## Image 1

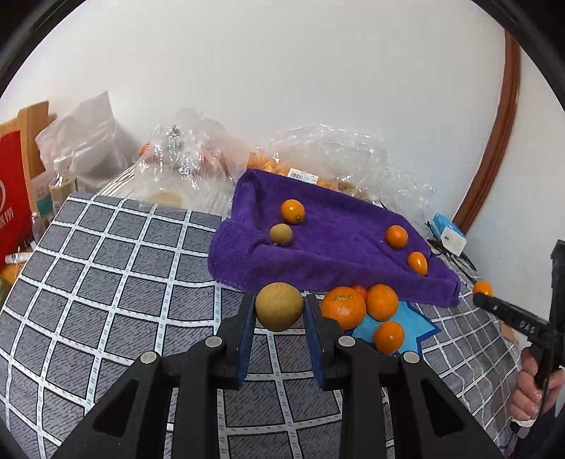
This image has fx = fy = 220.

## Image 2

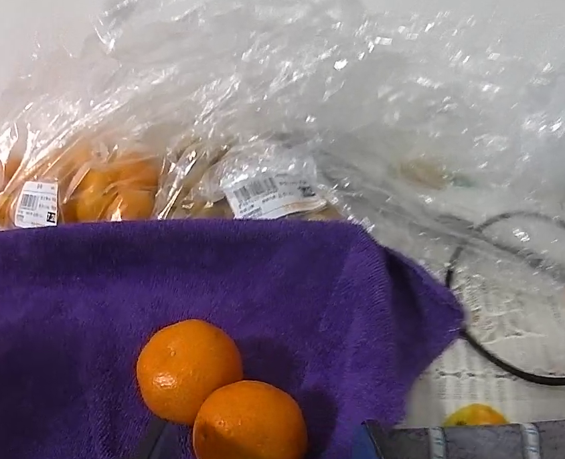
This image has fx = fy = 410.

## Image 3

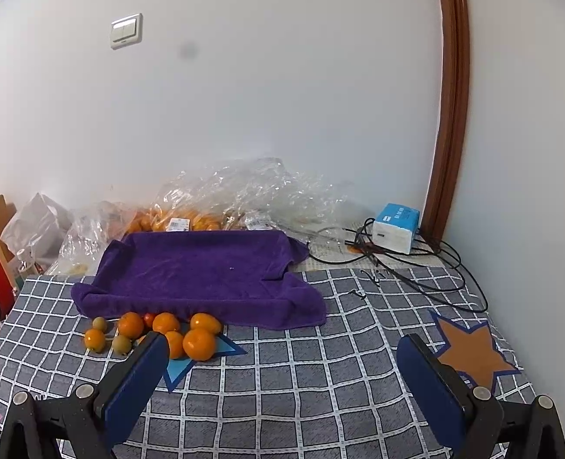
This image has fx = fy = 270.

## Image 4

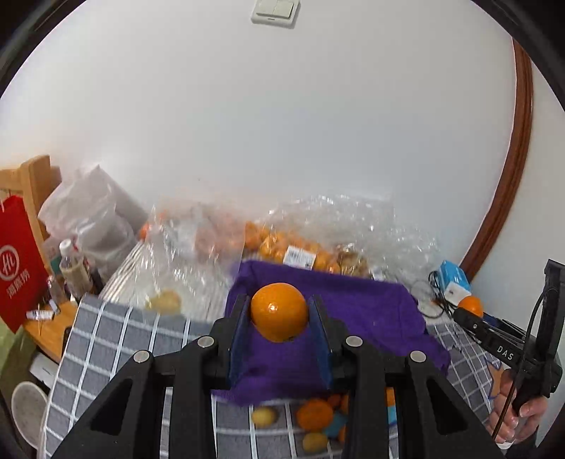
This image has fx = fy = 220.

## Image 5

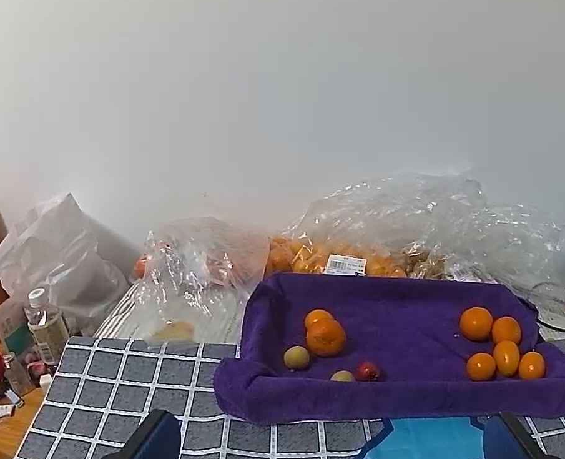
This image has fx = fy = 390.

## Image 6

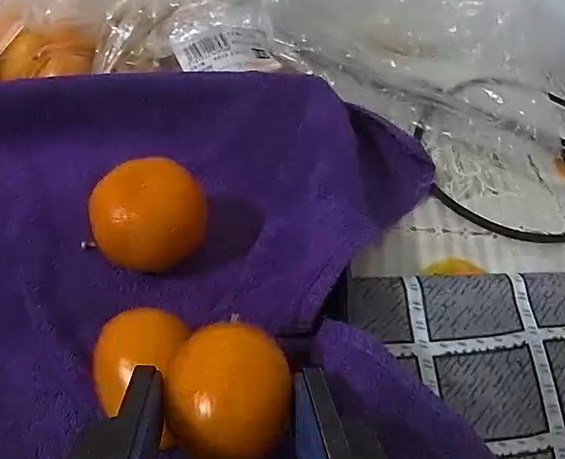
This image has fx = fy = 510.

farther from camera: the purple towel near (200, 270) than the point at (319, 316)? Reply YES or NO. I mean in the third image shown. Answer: YES.
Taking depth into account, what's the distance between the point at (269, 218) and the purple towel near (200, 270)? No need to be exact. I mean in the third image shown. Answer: It comes to 0.19m.
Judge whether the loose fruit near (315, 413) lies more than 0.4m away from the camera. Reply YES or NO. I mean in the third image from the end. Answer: NO.
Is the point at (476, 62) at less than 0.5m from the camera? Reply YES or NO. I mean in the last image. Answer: YES.
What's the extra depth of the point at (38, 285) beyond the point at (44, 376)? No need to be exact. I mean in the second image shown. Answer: The point at (38, 285) is 0.05m farther back.
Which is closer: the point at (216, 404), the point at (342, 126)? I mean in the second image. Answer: The point at (216, 404) is nearer the lens.
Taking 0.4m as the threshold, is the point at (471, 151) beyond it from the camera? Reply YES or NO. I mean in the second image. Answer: NO.
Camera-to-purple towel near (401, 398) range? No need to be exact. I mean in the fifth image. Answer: The purple towel near (401, 398) sits about 0.30m away.
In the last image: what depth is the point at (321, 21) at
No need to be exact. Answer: About 0.26m.
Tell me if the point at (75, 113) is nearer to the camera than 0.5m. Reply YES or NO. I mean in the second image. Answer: YES.
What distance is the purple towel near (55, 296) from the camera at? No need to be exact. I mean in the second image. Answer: Depth: 0.22m.
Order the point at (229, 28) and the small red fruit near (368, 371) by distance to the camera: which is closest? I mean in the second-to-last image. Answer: The small red fruit near (368, 371) is in front.
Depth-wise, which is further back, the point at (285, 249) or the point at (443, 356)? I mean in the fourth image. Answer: The point at (285, 249) is further.
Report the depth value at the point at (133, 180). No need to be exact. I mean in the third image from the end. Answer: The point at (133, 180) sits about 0.43m away.
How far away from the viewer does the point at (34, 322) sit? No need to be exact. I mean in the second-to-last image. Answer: Roughly 0.48m.
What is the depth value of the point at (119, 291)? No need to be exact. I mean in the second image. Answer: Its depth is about 0.22m.
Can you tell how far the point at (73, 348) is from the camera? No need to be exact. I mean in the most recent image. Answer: I'd say 0.16m.
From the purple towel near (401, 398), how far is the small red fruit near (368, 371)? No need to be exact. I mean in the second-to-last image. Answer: That's roughly 0.05m.
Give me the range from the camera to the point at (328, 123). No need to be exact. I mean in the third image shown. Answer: That's 0.58m.
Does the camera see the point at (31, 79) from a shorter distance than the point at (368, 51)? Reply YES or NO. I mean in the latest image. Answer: YES.
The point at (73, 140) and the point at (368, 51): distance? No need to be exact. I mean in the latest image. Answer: Roughly 0.16m in a straight line.
